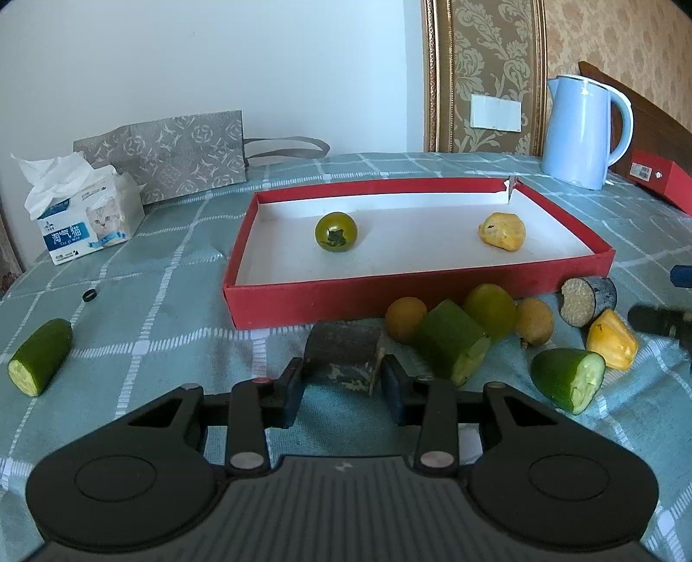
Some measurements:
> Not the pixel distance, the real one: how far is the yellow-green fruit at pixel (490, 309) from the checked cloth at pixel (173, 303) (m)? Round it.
0.22 m
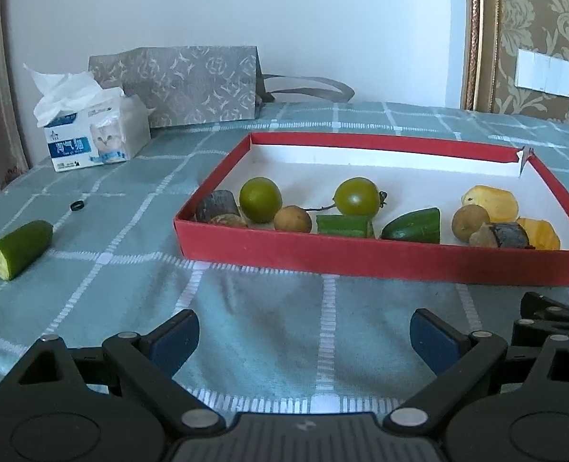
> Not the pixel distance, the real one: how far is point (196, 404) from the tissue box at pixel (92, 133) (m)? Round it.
0.45 m
